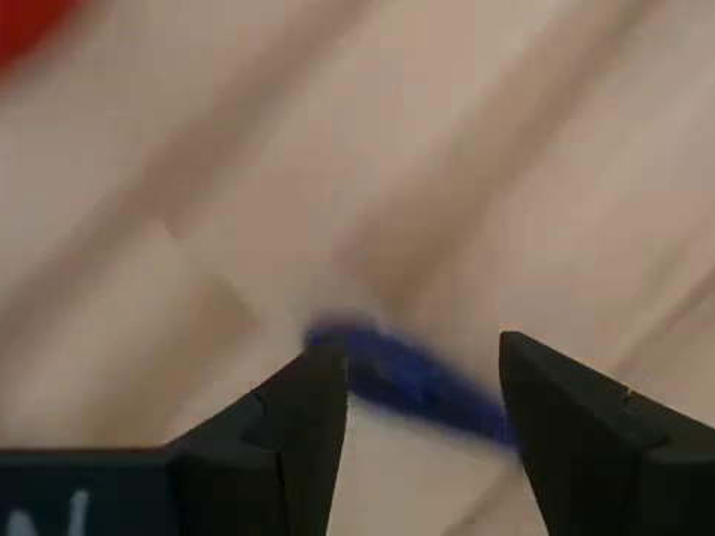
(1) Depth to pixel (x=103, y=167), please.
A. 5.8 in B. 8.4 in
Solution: A. 5.8 in
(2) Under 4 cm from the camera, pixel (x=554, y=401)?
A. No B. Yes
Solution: A. No
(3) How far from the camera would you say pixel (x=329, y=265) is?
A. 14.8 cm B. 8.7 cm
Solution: A. 14.8 cm
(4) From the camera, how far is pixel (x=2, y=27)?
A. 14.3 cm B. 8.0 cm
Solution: A. 14.3 cm
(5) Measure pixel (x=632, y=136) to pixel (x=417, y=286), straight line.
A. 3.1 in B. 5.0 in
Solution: A. 3.1 in
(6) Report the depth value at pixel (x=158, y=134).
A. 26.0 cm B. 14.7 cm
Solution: B. 14.7 cm
